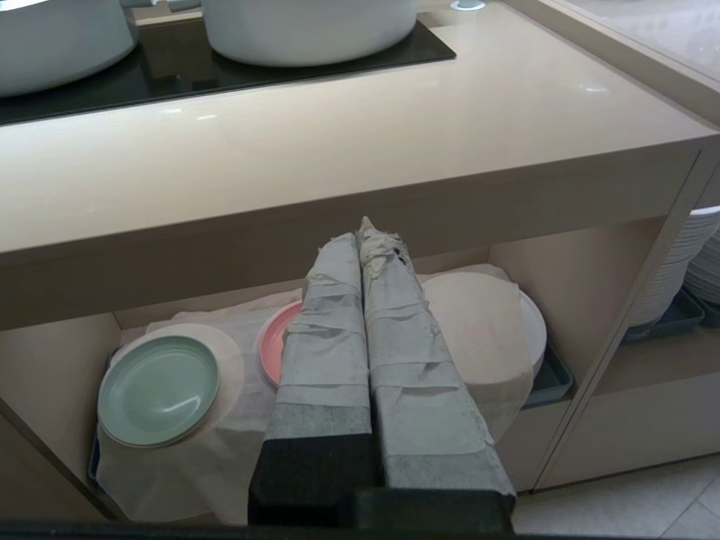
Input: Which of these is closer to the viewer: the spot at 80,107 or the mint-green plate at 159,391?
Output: spot at 80,107
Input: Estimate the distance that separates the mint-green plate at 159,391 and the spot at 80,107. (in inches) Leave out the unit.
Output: 16.8
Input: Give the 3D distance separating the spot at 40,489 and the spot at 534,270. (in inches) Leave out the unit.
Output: 32.9
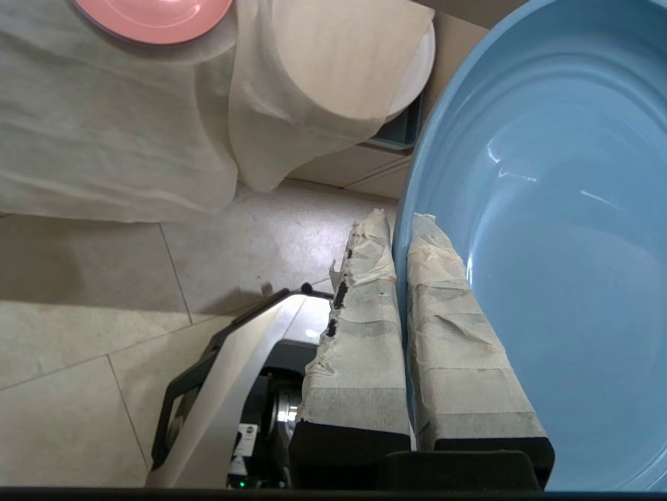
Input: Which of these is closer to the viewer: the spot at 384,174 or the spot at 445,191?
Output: spot at 445,191
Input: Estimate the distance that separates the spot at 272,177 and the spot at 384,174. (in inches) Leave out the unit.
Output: 8.4
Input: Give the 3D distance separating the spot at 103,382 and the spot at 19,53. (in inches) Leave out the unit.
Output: 26.5
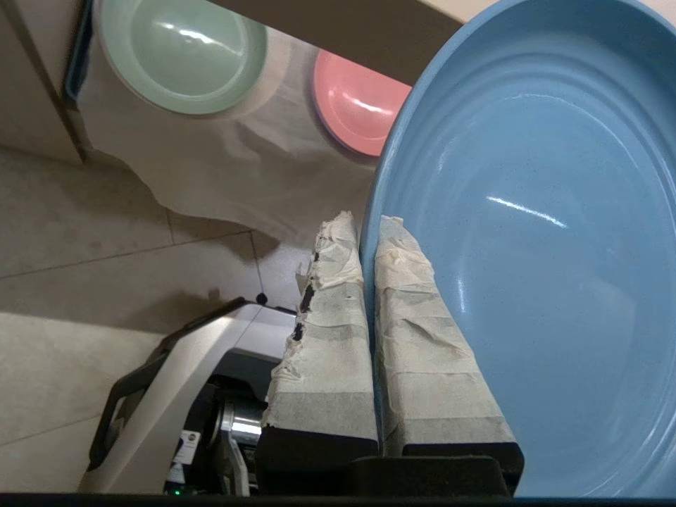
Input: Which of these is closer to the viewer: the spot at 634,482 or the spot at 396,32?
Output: spot at 634,482
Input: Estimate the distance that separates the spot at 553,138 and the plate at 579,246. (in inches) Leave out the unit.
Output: 1.6
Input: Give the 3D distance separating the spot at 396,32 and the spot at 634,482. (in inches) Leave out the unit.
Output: 9.1
